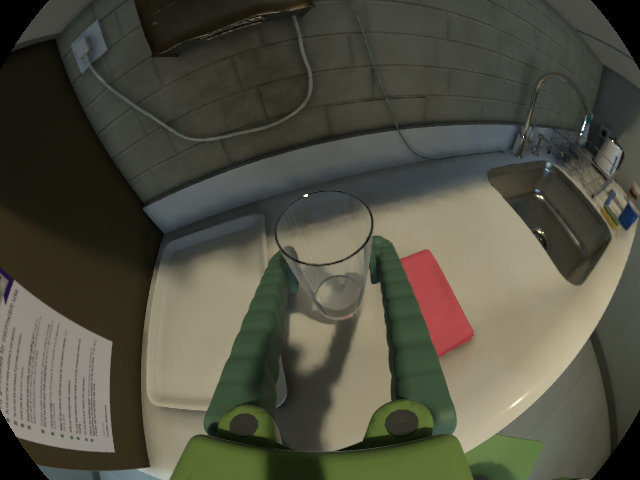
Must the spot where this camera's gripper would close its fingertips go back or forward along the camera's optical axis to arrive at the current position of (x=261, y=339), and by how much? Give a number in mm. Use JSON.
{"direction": "back", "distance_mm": 137}

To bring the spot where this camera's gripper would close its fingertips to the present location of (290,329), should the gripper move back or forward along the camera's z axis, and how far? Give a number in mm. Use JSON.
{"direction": "forward", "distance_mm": 80}

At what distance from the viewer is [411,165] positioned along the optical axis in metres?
0.517

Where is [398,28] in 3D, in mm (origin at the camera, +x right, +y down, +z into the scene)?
(155, -419, 266)

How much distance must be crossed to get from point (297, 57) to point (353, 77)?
0.119 m

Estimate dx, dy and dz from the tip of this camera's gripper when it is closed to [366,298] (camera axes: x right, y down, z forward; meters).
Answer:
(0.059, 0.069, 0.094)

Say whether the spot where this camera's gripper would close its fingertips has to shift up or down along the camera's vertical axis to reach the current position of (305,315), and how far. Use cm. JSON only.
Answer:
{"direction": "down", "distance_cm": 9.5}

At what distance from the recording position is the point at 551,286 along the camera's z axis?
25.1 cm

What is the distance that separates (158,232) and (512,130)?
1150mm

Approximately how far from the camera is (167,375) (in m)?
0.270

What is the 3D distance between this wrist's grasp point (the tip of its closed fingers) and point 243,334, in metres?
0.145

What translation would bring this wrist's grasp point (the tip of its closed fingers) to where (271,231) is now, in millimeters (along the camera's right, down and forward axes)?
(-114, -40, 210)

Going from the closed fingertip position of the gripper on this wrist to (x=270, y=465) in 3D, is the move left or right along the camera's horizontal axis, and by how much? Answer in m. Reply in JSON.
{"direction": "left", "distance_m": 0.024}

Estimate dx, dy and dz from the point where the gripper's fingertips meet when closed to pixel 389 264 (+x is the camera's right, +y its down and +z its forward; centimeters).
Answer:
(4.0, -0.3, -7.1)

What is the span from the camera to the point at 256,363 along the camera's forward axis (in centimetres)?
7.9

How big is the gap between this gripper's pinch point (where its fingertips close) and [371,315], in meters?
0.135

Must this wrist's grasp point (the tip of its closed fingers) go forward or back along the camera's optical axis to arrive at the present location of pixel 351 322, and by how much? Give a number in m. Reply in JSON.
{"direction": "forward", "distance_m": 0.074}

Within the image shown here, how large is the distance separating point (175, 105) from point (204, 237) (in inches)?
11.72

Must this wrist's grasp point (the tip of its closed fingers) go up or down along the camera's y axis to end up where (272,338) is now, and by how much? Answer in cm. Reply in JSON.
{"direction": "down", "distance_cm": 3.1}

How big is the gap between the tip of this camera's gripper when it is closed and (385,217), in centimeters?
23.2
